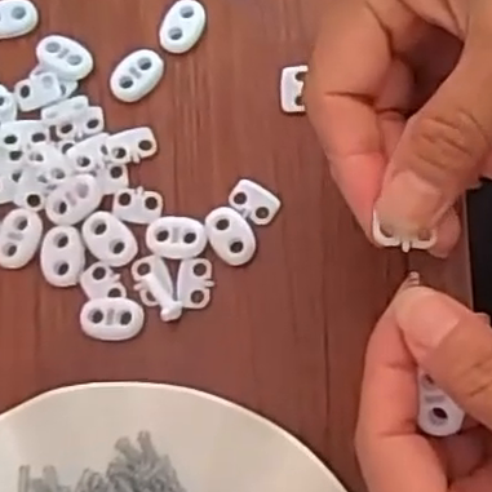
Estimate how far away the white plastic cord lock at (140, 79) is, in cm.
33.4
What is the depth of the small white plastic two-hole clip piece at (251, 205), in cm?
32.2
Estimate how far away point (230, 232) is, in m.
0.315
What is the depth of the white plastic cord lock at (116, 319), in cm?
30.9
